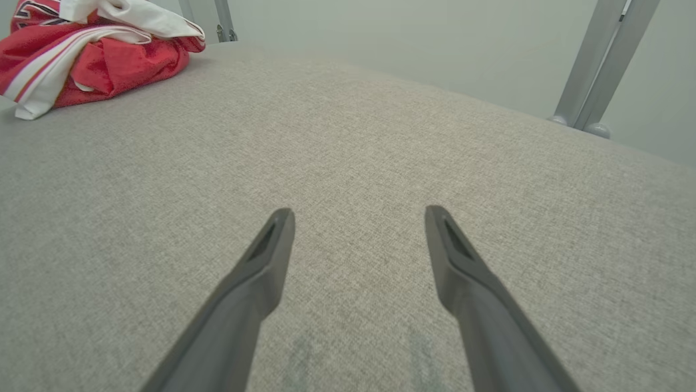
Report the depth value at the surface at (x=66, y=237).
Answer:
~200 mm.
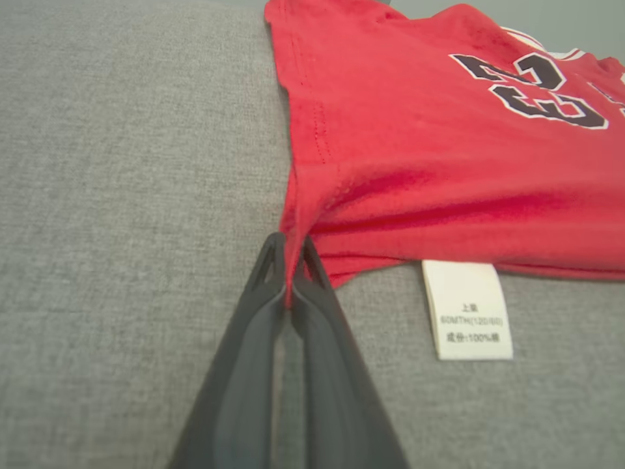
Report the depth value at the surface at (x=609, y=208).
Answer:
~151 mm.
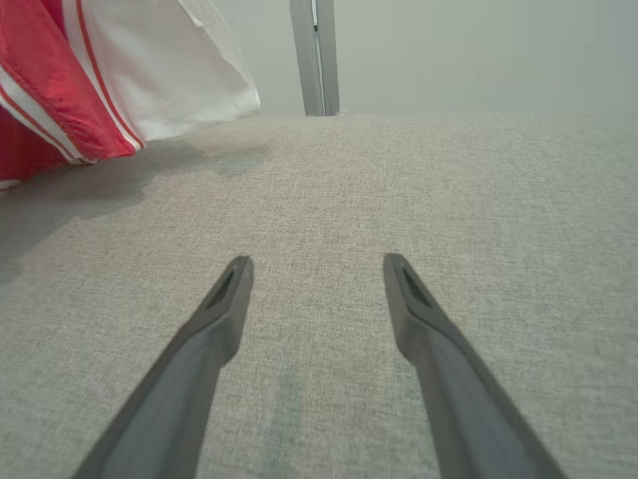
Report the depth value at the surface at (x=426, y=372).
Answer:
~75 mm.
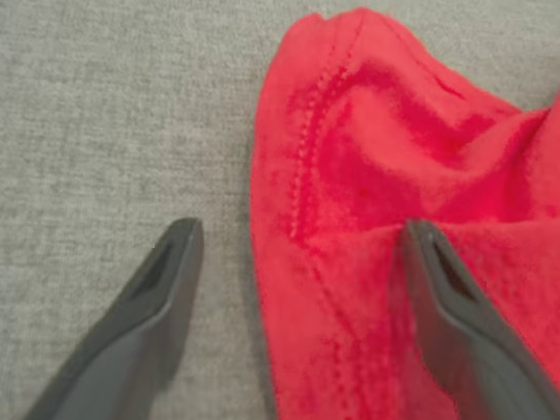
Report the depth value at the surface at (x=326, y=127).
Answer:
~115 mm.
